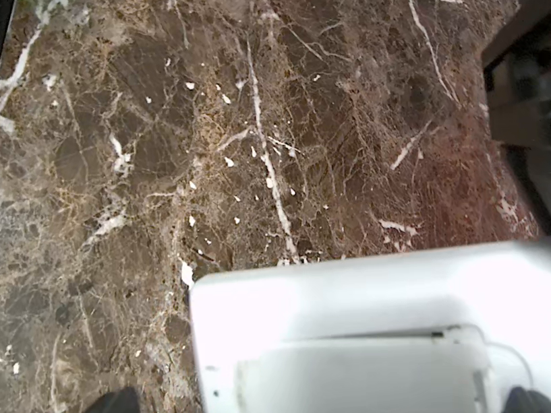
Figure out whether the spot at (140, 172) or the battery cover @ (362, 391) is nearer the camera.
battery cover @ (362, 391)
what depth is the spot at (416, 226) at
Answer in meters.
0.411
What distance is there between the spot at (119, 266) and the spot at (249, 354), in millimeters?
221
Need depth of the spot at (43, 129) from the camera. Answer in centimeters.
32.7
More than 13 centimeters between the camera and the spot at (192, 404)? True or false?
true
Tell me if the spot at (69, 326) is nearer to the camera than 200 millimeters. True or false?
false
